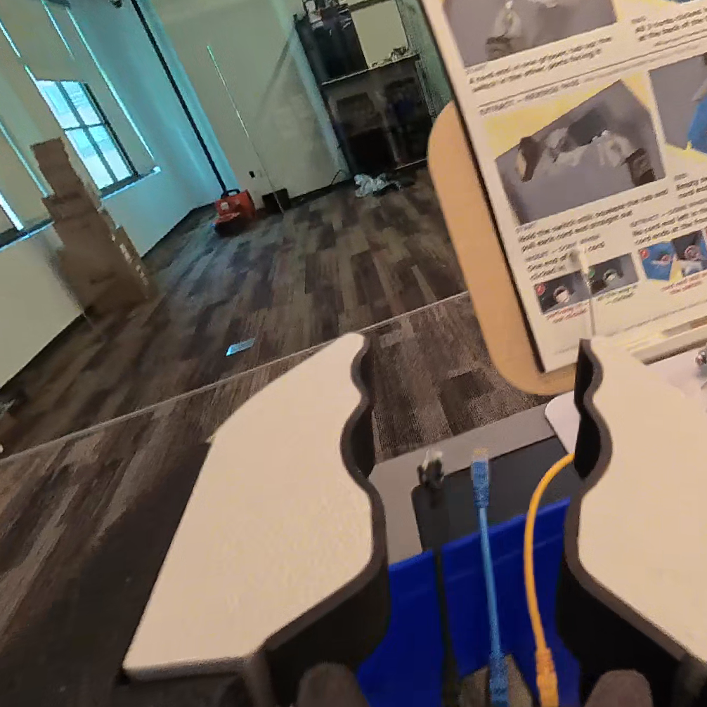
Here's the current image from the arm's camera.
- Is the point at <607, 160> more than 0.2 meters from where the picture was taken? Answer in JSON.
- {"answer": true}
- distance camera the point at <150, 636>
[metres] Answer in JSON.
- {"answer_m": 0.069}
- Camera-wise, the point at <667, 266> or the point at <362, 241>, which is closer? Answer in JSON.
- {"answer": "point at <667, 266>"}
